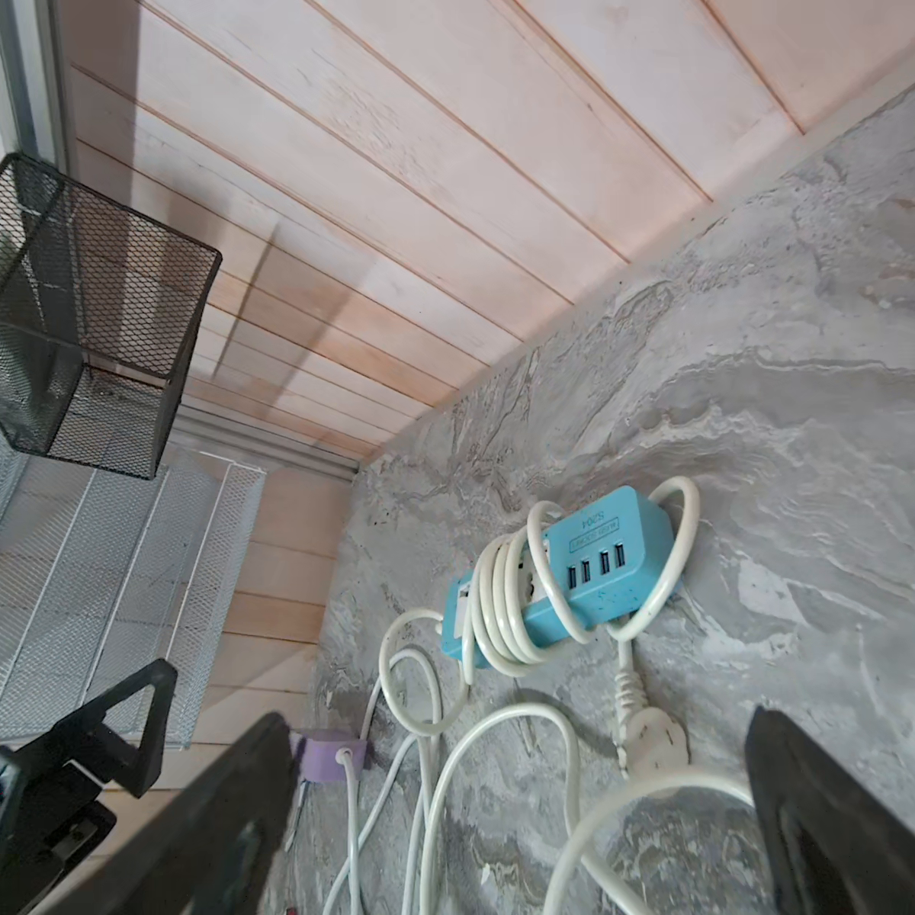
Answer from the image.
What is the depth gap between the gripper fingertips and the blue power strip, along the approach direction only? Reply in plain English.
15.5cm.

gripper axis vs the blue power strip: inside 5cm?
no

